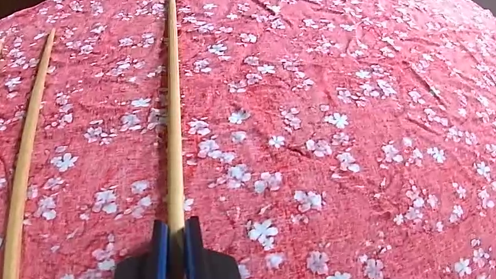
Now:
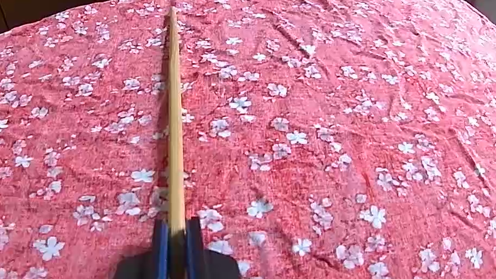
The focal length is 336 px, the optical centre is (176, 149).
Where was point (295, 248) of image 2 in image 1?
[271, 143]
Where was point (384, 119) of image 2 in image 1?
[342, 55]
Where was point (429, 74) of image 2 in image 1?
[385, 24]
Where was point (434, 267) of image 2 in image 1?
[398, 159]
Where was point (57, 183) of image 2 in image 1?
[68, 115]
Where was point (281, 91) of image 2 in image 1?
[252, 38]
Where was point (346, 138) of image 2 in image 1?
[309, 68]
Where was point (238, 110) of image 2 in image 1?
[216, 53]
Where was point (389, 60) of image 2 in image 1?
[347, 14]
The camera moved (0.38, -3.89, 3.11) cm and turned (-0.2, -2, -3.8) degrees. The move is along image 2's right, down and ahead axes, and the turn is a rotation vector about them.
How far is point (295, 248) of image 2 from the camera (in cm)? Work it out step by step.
In image 1: (271, 143)
Lens distortion: too large to triangulate
Estimated depth ≈ 12.0 cm
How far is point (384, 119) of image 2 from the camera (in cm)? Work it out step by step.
In image 1: (342, 55)
Lens distortion: too large to triangulate
Estimated depth ≈ 16.3 cm
